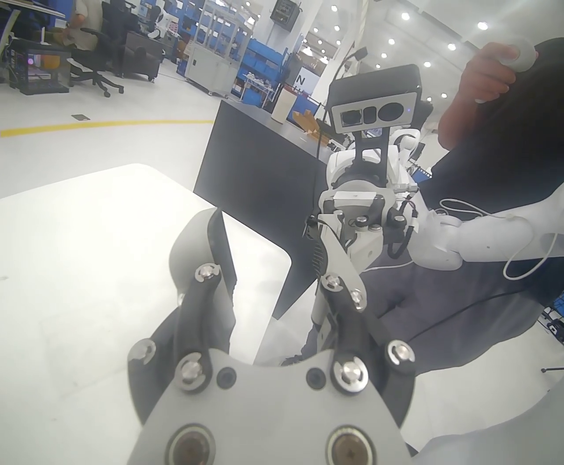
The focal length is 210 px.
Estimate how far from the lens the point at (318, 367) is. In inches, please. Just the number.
2.4
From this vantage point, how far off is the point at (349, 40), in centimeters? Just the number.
525.7
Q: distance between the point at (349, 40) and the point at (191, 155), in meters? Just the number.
5.857
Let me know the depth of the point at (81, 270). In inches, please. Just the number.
14.2
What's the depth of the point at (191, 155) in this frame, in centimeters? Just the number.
235.6
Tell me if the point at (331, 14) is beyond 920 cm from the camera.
no
